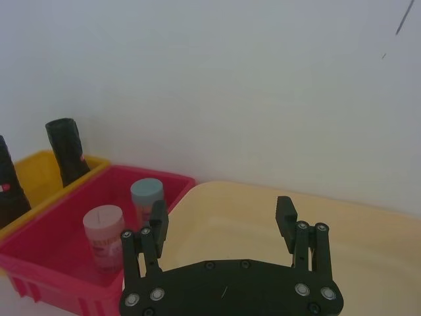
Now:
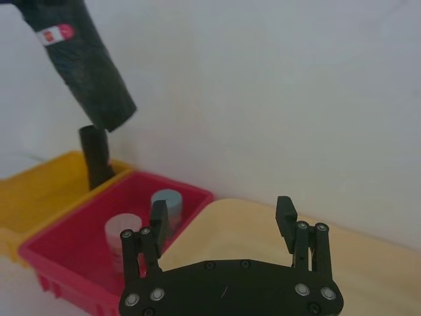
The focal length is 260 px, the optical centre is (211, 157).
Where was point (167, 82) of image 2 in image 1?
[136, 67]
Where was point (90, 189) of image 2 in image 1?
[64, 185]
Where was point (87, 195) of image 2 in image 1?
[61, 192]
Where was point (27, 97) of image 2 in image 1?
out of view
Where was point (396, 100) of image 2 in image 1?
[366, 64]
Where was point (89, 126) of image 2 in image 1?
[57, 120]
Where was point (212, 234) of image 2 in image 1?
[197, 219]
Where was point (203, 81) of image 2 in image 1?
[174, 62]
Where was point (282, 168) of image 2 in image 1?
[261, 144]
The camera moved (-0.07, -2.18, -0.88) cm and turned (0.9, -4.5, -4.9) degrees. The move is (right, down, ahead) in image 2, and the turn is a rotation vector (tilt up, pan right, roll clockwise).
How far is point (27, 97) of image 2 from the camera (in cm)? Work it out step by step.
In image 1: out of view, so can't triangulate
Estimated depth ≈ 61.5 cm
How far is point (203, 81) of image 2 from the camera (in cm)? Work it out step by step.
In image 1: (174, 62)
Lens distortion: small
With the camera's turn undone = (174, 62) rotated by (-0.9, 4.5, 4.9) degrees = (203, 65)
Parallax in y = 65 - 81 = -16 px
Pixels from centre = 65 - 157 = -92 px
Depth = (focal length × move down - pixels from centre × move ahead) / parallax = (260 × (-2.18) - (-92) × (-0.88)) / (-16) = (-566.8 - 80.96) / (-16) = -647.76 / (-16) = 40.5 cm
